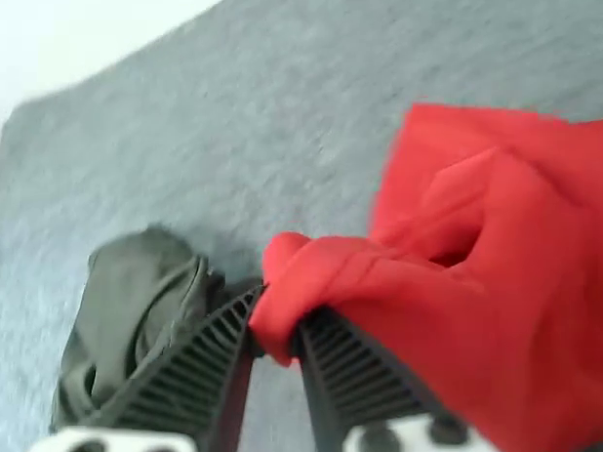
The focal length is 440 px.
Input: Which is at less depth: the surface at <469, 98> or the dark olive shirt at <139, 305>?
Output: dark olive shirt at <139, 305>
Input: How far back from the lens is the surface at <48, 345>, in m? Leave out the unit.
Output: 0.408
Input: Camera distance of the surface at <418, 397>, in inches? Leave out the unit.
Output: 3.4
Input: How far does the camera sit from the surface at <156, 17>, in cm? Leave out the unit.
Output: 50.1
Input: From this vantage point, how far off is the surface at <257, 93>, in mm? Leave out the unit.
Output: 412
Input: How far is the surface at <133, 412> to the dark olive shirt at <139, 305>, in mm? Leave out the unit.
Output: 207
